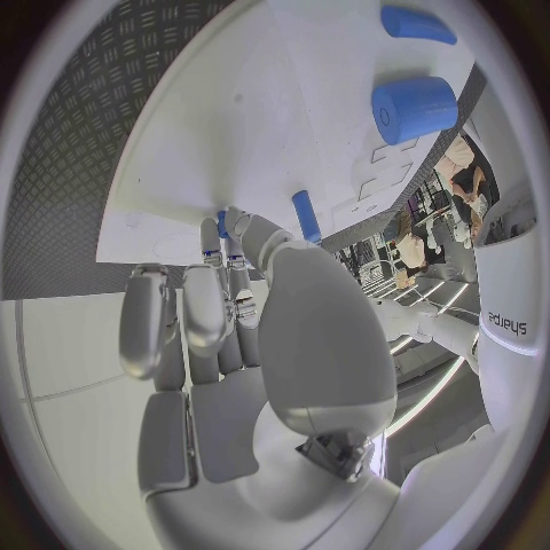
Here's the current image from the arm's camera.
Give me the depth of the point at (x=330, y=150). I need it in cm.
Maybe 11.2 cm.
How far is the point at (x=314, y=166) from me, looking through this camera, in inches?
Looks like 5.0 in.
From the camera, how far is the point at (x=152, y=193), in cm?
I'd say 8.9 cm.
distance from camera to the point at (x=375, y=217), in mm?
The point at (x=375, y=217) sits about 347 mm away.
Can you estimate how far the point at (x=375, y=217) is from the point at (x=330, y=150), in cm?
Close to 33.1 cm.
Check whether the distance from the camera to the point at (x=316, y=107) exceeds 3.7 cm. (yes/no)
Yes.
